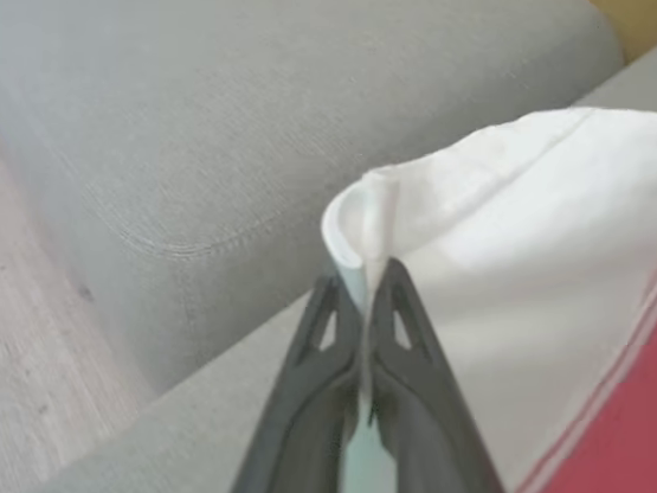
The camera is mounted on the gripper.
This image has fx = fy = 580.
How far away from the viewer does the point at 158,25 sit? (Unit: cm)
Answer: 62.4
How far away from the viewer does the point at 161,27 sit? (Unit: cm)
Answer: 61.8
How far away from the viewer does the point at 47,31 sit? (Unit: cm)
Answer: 69.8
